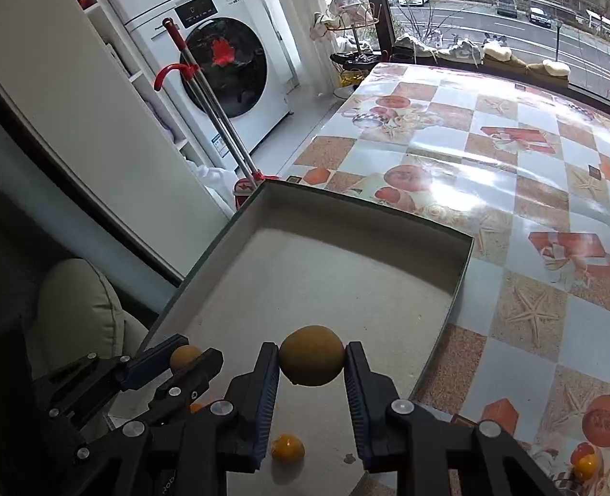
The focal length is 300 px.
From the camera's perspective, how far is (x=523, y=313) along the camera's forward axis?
17.9cm

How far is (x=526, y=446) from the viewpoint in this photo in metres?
0.124

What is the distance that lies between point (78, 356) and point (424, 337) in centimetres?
55.4

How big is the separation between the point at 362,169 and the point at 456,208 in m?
0.114

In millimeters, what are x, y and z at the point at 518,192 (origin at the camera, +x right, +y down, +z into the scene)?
(217, -63, 241)

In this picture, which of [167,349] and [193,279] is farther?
[193,279]

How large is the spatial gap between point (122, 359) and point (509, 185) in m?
0.368

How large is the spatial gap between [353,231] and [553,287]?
19.0 centimetres

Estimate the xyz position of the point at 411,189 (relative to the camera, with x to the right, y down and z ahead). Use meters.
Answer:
(0.107, -0.061, 0.282)

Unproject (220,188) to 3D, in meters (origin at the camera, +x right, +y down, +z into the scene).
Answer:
(-0.310, -0.222, 1.046)

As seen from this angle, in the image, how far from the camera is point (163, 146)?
0.703m

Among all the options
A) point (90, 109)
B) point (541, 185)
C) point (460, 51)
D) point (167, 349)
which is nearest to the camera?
point (167, 349)

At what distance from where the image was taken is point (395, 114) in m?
0.368

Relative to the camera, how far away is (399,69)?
453 mm

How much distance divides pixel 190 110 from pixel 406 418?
4.103ft

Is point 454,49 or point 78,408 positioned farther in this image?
point 454,49

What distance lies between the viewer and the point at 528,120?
298 millimetres

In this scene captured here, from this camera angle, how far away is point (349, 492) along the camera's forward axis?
0.144 m

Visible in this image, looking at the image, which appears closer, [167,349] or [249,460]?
[249,460]

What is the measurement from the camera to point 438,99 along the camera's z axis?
36.8 cm

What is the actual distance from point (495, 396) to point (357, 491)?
0.382ft

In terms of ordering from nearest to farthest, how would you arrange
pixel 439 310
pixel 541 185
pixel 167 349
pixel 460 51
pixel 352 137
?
pixel 167 349 → pixel 439 310 → pixel 541 185 → pixel 352 137 → pixel 460 51

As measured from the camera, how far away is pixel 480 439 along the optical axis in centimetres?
5.2
